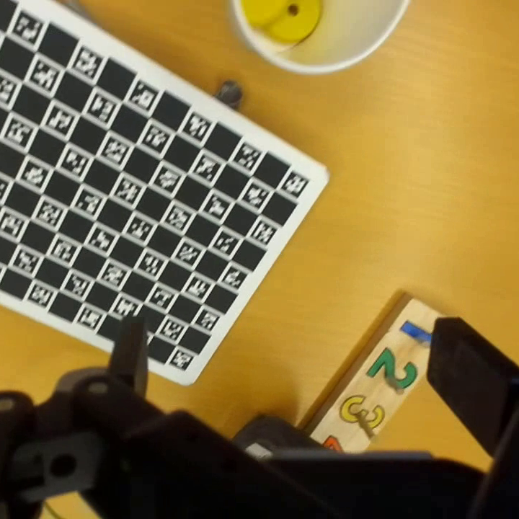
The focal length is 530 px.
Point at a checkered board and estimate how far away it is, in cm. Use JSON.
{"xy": [40, 168], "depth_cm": 35.6}
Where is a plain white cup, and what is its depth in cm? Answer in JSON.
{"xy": [357, 24], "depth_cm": 29.4}
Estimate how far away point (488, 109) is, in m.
0.384
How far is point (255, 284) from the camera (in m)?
0.399
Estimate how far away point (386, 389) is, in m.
0.442
